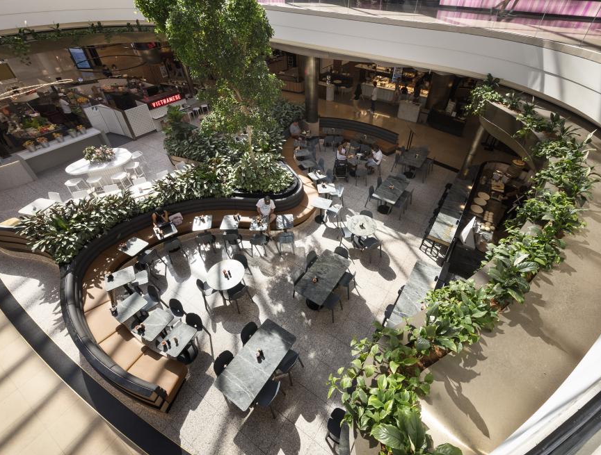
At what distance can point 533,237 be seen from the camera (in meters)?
4.11

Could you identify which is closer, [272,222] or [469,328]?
[469,328]

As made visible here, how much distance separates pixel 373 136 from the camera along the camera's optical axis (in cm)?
1406

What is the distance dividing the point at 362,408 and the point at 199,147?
10.4 meters

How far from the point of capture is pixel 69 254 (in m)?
8.05

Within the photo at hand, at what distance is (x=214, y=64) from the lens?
22.3ft

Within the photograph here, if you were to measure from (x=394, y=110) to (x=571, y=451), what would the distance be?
16533mm

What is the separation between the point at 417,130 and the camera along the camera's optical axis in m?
14.5

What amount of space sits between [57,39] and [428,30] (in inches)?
553

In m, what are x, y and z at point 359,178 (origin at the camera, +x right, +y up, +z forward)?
(2.41, 1.98, 11.61)

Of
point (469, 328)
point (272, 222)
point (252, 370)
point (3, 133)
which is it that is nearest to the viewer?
point (469, 328)

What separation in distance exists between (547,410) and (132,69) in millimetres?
23260

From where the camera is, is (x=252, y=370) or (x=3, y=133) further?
(x=3, y=133)

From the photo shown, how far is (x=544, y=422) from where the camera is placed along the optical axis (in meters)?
2.04

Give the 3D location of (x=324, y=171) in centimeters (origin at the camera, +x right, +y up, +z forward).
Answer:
(96, 209, 1099)

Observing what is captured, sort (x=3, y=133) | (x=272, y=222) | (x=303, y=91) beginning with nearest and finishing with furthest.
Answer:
1. (x=272, y=222)
2. (x=3, y=133)
3. (x=303, y=91)

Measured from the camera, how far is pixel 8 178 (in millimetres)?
11801

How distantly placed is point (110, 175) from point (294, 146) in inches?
276

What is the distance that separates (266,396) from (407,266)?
15.8 feet

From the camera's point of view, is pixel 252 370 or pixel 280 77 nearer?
pixel 252 370

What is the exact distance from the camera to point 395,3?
332 inches

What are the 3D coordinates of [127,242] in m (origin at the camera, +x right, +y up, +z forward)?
(-4.49, -0.33, 8.60)

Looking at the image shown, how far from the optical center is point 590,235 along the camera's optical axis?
4371mm
